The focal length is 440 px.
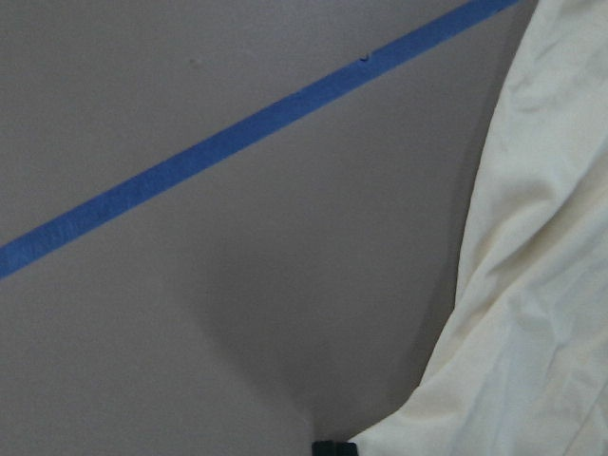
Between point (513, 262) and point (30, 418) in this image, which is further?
point (513, 262)

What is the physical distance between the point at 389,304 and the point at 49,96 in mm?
144

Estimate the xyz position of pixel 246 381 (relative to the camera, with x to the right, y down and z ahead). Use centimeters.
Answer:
(-2.0, 5.3, 15.5)

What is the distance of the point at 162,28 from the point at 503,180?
14.2 cm

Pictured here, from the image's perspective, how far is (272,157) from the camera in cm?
16.6

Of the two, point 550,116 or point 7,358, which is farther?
point 550,116

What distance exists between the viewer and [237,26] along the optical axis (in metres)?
0.170

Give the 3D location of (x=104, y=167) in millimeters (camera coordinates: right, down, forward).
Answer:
(-71, -22, 157)

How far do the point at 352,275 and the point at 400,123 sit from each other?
63 mm

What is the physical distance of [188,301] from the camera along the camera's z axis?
0.509 ft

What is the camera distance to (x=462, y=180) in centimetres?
17.5

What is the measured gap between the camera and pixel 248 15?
171 mm

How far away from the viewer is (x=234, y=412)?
153 mm

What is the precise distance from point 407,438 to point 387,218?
0.078m

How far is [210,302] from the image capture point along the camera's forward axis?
0.156m

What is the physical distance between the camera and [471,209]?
16.9cm

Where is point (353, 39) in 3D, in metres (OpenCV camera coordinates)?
(0.020, -0.076, 0.176)

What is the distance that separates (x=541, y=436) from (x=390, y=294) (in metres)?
0.074

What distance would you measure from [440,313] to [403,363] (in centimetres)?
2.4

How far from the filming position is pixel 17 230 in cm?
15.0
